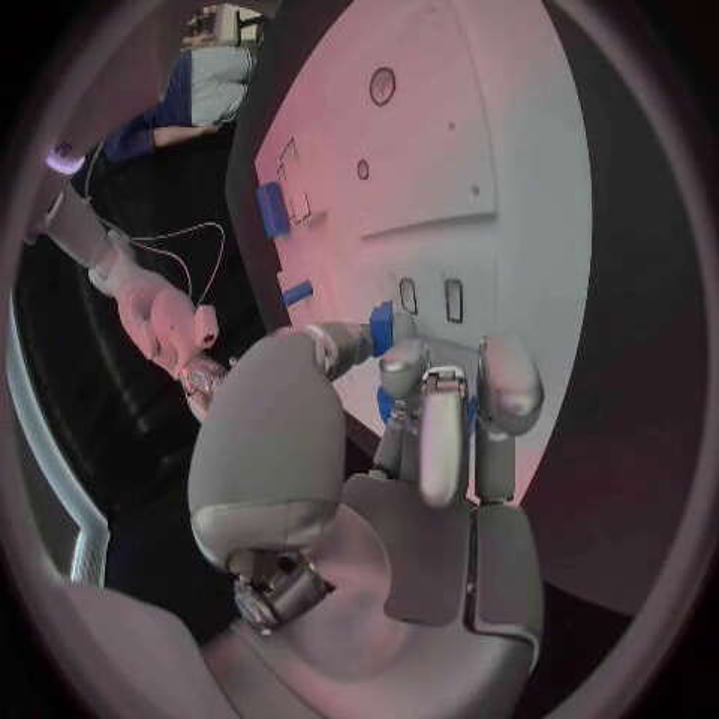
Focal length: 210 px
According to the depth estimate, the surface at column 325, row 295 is 24.0 centimetres from the camera.
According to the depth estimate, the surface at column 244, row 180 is 32.2 centimetres from the camera.
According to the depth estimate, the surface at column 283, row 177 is 19.4 centimetres from the camera.
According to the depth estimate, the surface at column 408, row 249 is 13.4 centimetres from the camera.
